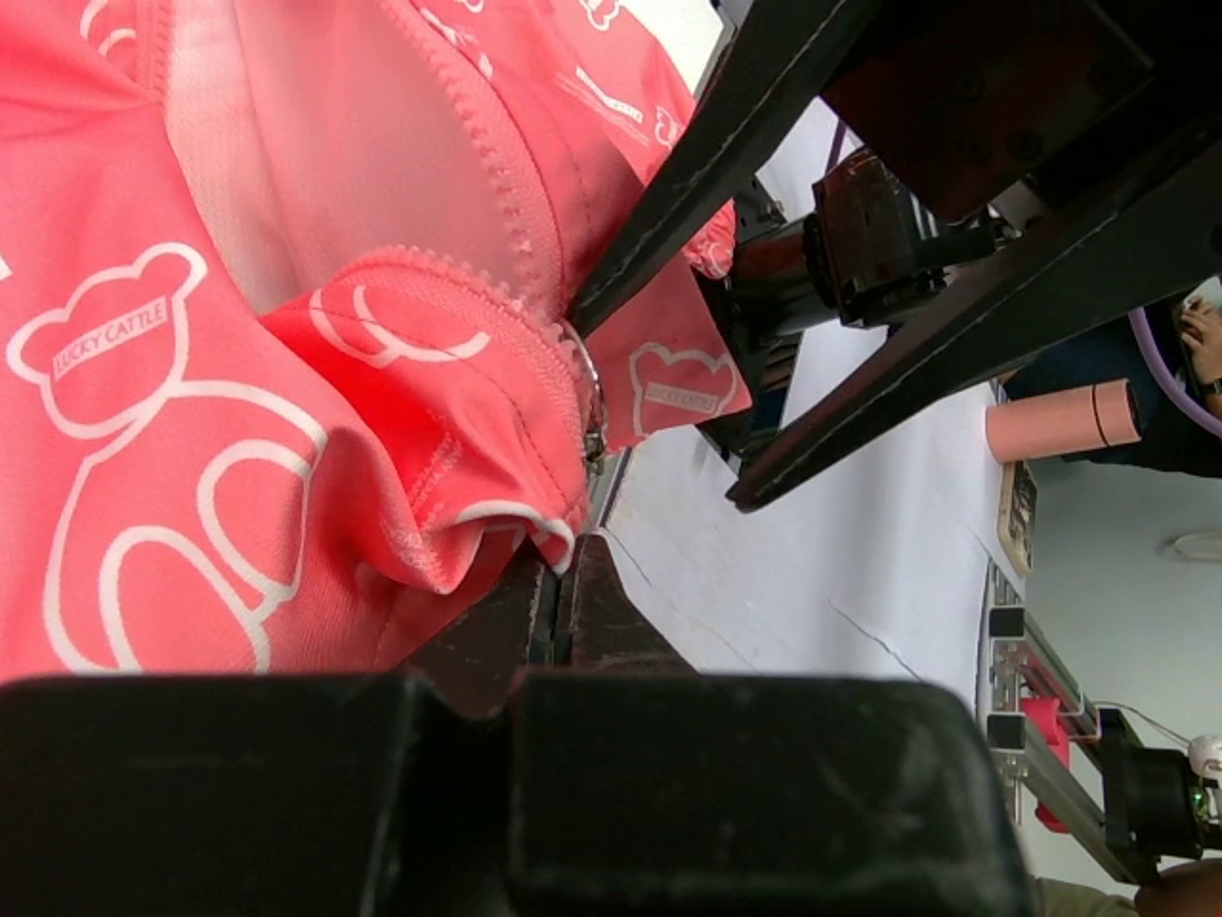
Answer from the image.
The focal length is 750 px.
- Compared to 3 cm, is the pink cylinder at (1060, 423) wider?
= yes
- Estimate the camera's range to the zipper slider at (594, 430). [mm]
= 143
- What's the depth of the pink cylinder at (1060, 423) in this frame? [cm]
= 77.8
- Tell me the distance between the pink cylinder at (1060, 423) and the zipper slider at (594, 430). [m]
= 0.800
